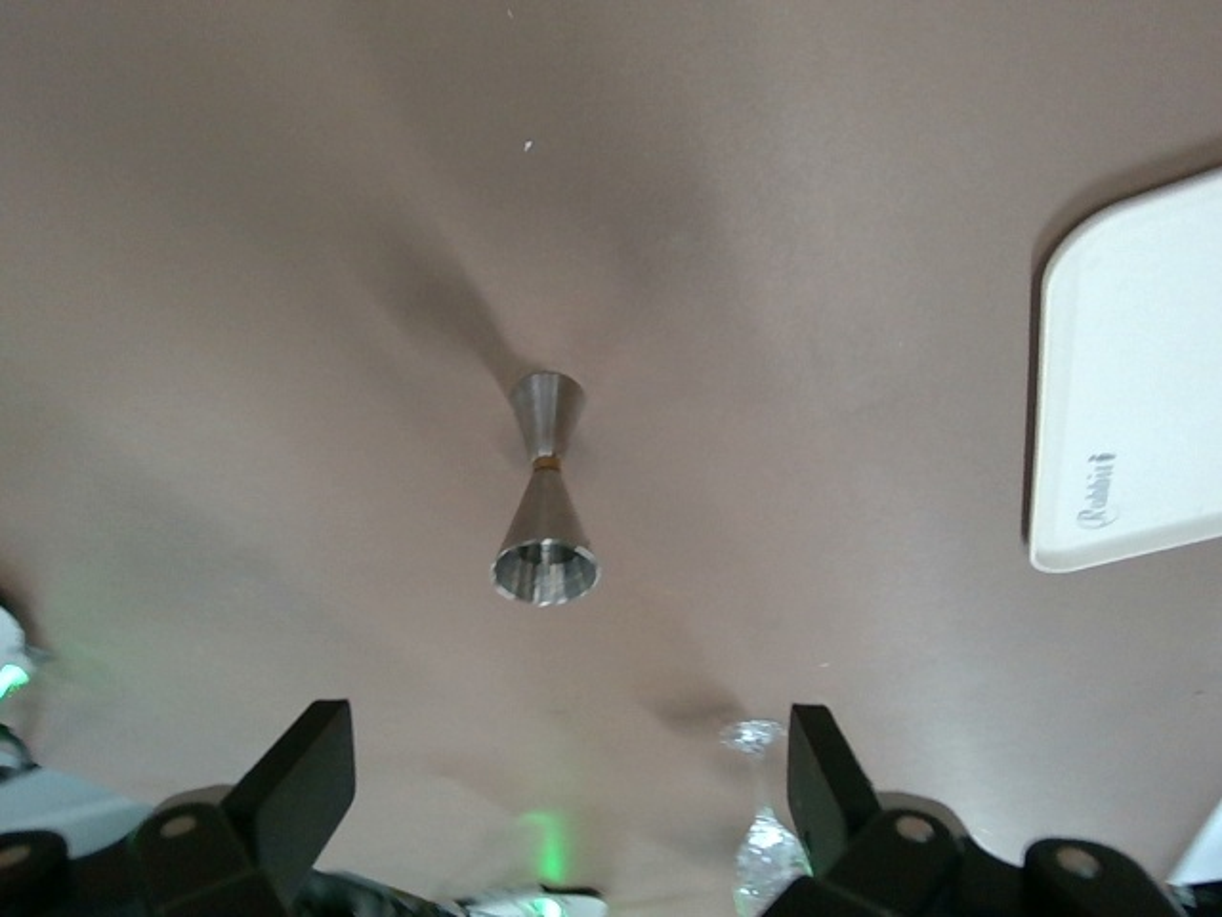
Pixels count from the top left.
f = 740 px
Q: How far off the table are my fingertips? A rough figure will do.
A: Approximately 23 cm.
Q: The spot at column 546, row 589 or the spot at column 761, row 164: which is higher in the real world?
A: The spot at column 546, row 589.
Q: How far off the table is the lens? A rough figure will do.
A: Approximately 30 cm.
